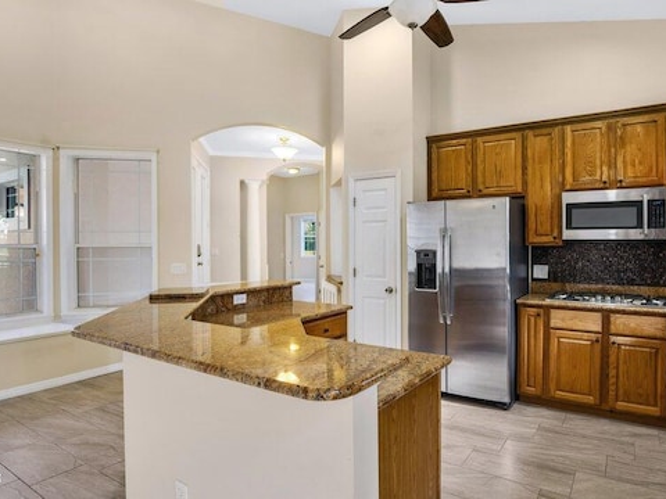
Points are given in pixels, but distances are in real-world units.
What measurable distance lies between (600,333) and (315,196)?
304 inches

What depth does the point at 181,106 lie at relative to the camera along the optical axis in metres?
4.91

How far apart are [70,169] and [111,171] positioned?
37 cm

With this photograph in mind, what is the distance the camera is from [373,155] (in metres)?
4.48

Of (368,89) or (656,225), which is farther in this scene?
(368,89)

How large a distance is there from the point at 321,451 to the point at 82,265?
14.3 ft

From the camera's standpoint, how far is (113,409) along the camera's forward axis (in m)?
3.66

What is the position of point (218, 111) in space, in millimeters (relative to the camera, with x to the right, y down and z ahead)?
(-1303, -1581, 5099)

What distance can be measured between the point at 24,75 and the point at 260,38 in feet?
7.95

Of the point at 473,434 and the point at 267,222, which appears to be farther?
the point at 267,222

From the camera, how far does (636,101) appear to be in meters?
3.65

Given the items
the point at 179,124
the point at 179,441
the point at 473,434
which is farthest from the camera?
the point at 179,124

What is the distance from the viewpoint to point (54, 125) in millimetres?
4383

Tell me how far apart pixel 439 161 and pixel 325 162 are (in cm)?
199

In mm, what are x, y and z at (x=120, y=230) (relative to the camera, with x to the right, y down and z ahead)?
(-2280, -201, 4827)

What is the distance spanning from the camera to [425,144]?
14.4 feet

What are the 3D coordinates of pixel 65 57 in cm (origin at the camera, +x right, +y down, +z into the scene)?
(-256, -185, 434)

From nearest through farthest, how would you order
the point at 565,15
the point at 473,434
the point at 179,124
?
the point at 473,434, the point at 565,15, the point at 179,124

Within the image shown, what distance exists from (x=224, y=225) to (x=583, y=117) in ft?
21.3

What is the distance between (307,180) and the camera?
10441mm

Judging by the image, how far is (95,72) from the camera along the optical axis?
449 cm

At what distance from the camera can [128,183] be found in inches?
190

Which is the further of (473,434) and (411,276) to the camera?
(411,276)
